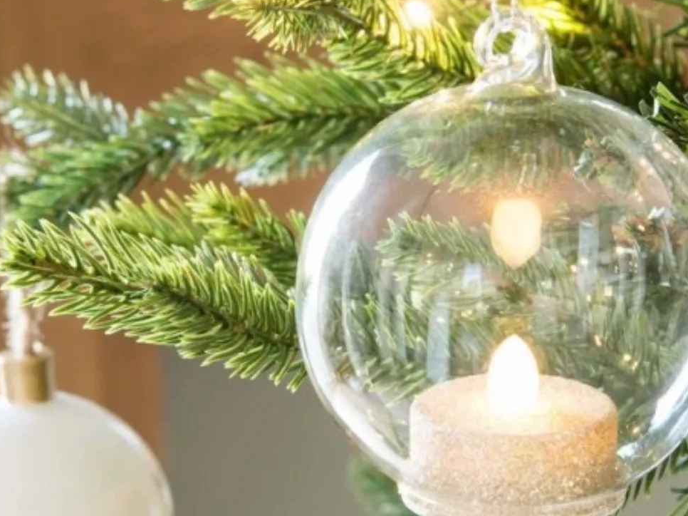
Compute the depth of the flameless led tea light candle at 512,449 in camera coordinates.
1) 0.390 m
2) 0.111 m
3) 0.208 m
1

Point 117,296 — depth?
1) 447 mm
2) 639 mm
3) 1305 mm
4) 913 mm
1

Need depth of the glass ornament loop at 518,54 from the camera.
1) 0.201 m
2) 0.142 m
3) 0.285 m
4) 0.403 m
4

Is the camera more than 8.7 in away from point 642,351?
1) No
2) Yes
2

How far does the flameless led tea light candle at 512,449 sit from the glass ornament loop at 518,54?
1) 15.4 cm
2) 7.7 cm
2

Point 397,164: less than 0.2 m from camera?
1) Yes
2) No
2

